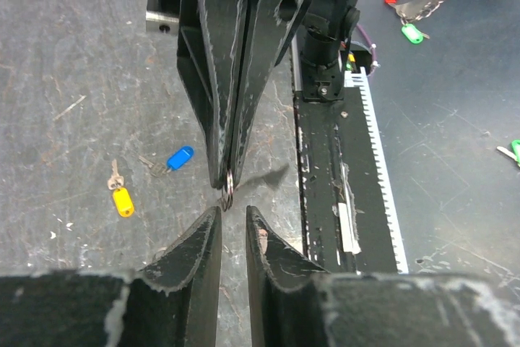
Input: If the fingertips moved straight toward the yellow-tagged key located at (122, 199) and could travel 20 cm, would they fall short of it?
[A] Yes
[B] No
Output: A
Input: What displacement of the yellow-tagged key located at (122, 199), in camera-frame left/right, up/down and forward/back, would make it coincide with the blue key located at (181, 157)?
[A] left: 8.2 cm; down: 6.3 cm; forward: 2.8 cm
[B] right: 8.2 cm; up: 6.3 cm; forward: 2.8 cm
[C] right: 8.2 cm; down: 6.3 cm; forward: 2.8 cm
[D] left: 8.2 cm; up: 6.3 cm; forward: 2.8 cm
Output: B
